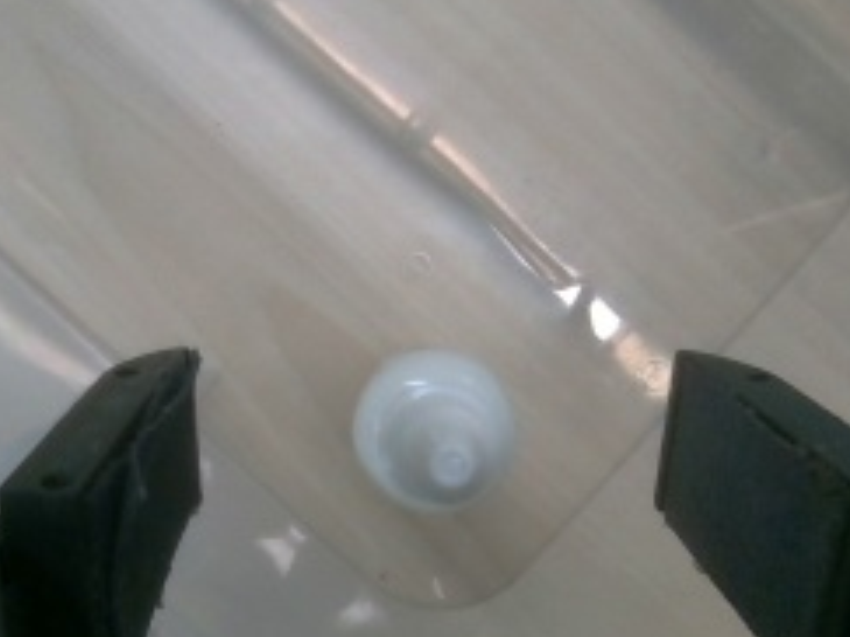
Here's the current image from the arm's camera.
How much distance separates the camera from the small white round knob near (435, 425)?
0.196m
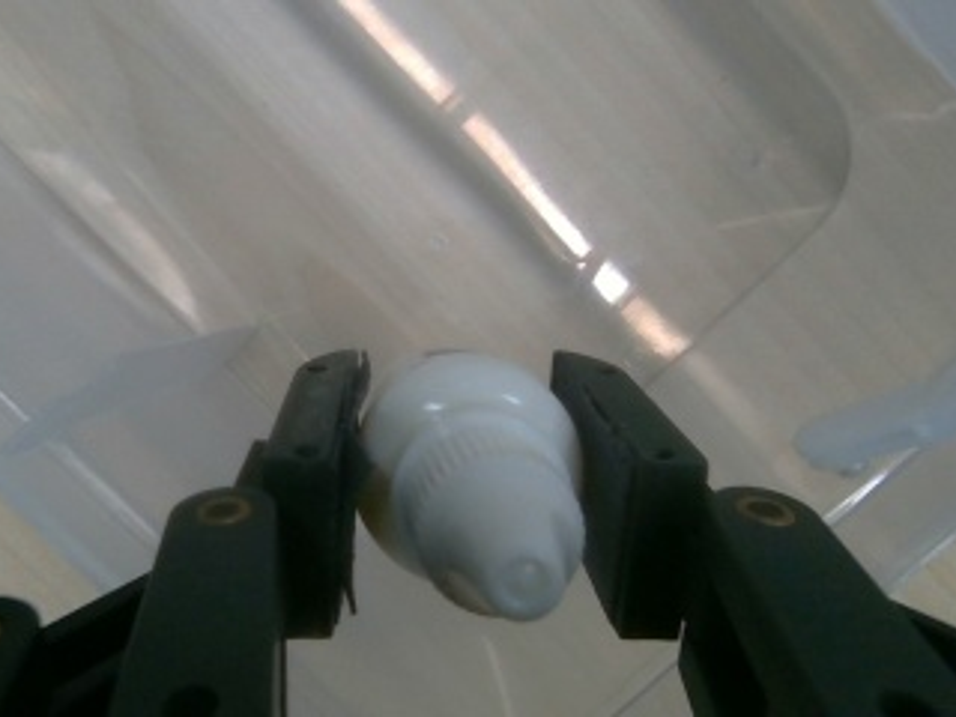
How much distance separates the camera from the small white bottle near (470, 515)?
0.070m
